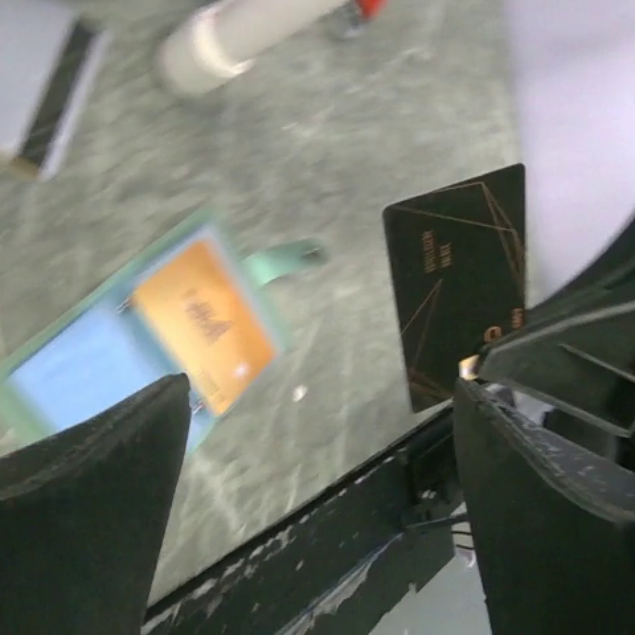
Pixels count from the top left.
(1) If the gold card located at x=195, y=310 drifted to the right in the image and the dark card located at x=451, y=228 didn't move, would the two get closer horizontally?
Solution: yes
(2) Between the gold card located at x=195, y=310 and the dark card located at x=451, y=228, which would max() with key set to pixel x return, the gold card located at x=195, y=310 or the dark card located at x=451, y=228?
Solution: the dark card
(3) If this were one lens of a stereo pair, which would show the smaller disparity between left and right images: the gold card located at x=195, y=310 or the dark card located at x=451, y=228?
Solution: the gold card
